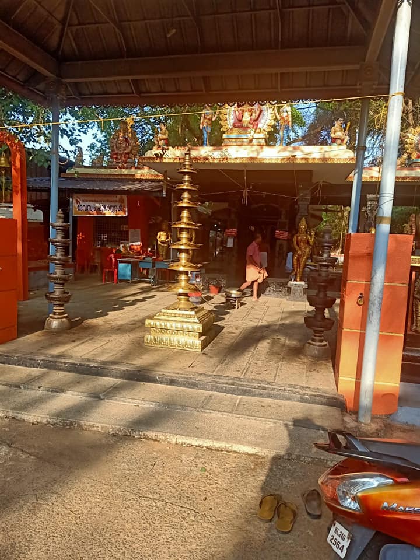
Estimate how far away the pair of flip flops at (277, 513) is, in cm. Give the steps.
Endpoints: (260, 500), (294, 523)
True size ≈ 27.5 cm
Apparent size = √((294 − 260)² + (523 − 500)²) = 41 px
Focal length ≈ 380 px
Distance from the camera = focal length × true size / apparent size = 380 × 27.5 / 41 = 254.9 cm
